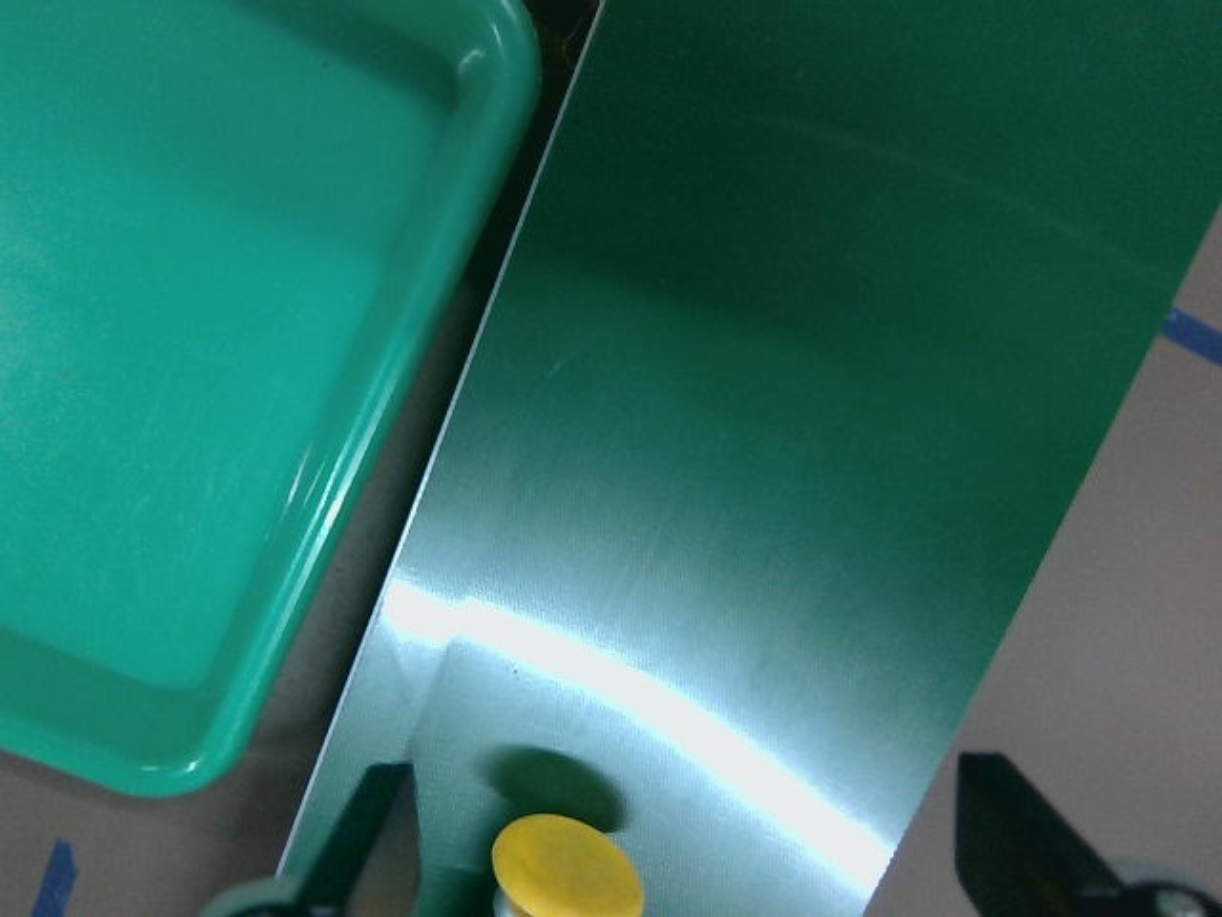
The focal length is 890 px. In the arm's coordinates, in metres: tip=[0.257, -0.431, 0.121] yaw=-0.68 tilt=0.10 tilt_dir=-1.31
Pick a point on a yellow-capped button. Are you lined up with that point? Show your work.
Yellow-capped button: at (558, 868)
Spot straight below the gripper: (643, 650)
Error right in the image ≈ -0.023 m
Error up in the image ≈ -0.049 m
Image right, in the arm's axes = (cos(yaw), sin(yaw)) = (cos(-0.68), sin(-0.68)) = (0.778, -0.629)
Image up, in the arm's axes = (-sin(yaw), cos(yaw)) = (0.629, 0.778)
Move = error right × image right + error up × image up = -0.023 × (0.778, -0.629) + (-0.049) × (0.629, 0.778) = (-0.049, -0.024) m
Goal = tip + move = (0.257, -0.431) + (-0.049, -0.024) = (0.208, -0.455) m
Length of the move = √((-0.049)² + (-0.024)²) = 0.055 m
Lined up (within 0.02 m)? 0.055 ≥ 0.02, so no
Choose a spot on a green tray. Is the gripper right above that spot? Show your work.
Green tray: at (249, 190)
Spot straight below the gripper: (643, 650)
Error right in the image ≈ -0.101 m
Error up in the image ≈ 0.119 m
Image right, in the arm's axes = (cos(yaw), sin(yaw)) = (cos(-0.68), sin(-0.68)) = (0.778, -0.629)
Image up, in the arm's axes = (-sin(yaw), cos(yaw)) = (0.629, 0.778)
Move = error right × image right + error up × image up = -0.101 × (0.778, -0.629) + 0.119 × (0.629, 0.778) = (-0.004, 0.156) m
Goal = tip + move = (0.257, -0.431) + (-0.004, 0.156) = (0.253, -0.275) m
Length of the move = √((-0.004)² + 0.156²) = 0.156 m
Lined up (within 0.02 m)? 0.156 ≥ 0.02, so no
